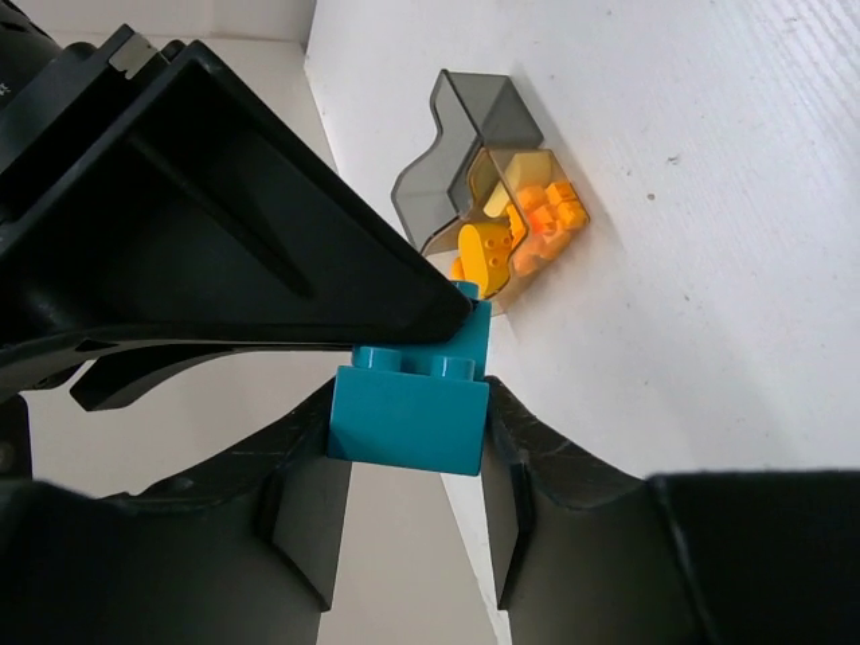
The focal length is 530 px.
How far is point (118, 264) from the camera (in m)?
0.117
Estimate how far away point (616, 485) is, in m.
0.073
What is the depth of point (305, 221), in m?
0.118
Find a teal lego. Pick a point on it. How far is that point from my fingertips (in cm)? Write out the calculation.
Where the fingertips would meet: pixel (413, 387), depth ~ 14.9 cm
Teal lego: pixel (410, 402), depth ~ 11.1 cm
Ahead = object depth - fingertip depth = 11.1 - 14.9 = -3.8 cm
Right of the fingertips ~ 0.1 cm
Down from the fingertips ~ -0.1 cm
Total distance = sqrt(ahead**2 + right**2 + down**2) = sqrt((-3.8)**2 + 0.1**2 + (-0.1)**2) = 3.8 cm
